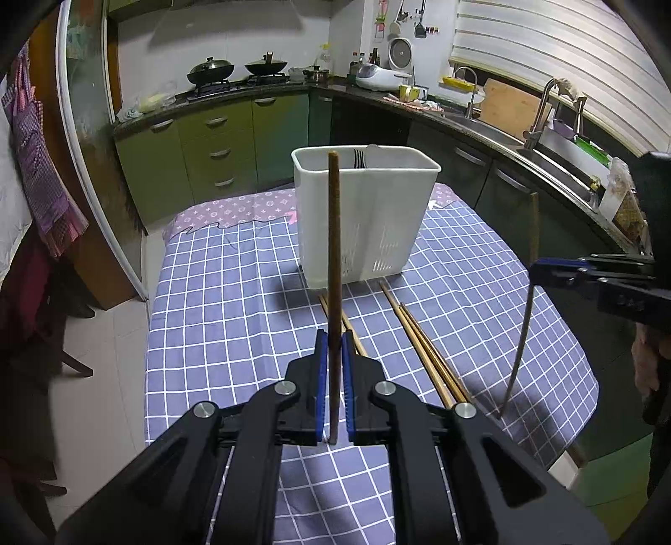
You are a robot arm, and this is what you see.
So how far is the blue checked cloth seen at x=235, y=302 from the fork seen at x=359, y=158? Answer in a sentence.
The fork seen at x=359, y=158 lies at a distance from the blue checked cloth seen at x=235, y=302 of about 0.222 m.
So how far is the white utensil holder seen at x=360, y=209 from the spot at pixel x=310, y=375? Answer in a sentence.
The spot at pixel x=310, y=375 lies at a distance from the white utensil holder seen at x=360, y=209 of about 0.191 m.
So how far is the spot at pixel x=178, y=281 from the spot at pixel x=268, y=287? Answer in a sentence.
The spot at pixel x=268, y=287 lies at a distance from the spot at pixel x=178, y=281 of about 0.135 m.
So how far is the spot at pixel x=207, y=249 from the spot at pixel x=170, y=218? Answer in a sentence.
The spot at pixel x=170, y=218 lies at a distance from the spot at pixel x=207, y=249 of about 1.525 m.
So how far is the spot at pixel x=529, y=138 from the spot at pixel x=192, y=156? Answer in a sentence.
The spot at pixel x=192, y=156 lies at a distance from the spot at pixel x=529, y=138 of about 1.828 m.
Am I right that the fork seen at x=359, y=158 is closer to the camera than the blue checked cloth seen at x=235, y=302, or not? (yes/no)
Yes
